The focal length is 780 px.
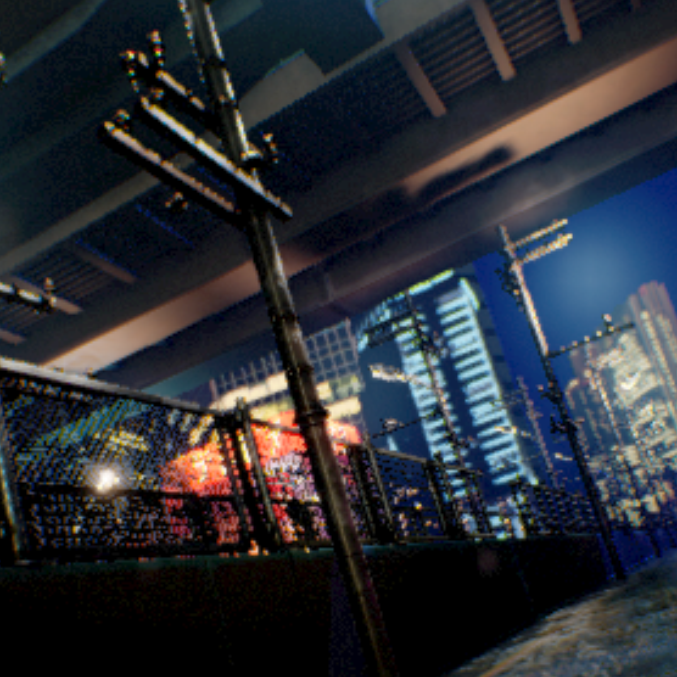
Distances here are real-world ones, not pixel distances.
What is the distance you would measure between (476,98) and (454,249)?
6649 millimetres

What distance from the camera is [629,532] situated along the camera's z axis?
30.3 metres

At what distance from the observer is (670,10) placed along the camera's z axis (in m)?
21.5

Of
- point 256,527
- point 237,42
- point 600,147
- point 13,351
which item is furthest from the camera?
point 13,351

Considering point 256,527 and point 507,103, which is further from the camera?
point 507,103

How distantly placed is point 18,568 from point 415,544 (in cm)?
545

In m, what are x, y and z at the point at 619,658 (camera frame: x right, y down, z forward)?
(1.84, 2.10, 4.79)

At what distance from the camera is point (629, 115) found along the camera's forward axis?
2694 centimetres

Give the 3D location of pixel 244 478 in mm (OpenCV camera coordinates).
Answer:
(-756, 1160, 6206)

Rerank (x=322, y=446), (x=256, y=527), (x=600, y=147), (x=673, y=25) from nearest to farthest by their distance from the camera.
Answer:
1. (x=322, y=446)
2. (x=256, y=527)
3. (x=673, y=25)
4. (x=600, y=147)

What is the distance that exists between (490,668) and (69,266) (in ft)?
74.9

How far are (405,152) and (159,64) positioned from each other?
728 inches

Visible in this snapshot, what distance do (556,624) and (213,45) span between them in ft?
24.8

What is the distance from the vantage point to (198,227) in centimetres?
2615

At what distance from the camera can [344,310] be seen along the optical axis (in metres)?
31.3

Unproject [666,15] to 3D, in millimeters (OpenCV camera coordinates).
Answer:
(8403, -8014, 21548)

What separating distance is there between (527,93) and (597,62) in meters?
1.91

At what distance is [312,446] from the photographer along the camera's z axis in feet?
18.6

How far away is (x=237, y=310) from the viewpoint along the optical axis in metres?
32.0

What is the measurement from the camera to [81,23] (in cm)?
1682

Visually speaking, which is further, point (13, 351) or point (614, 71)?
point (13, 351)

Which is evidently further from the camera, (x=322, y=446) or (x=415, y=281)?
(x=415, y=281)

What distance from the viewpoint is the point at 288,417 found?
248ft
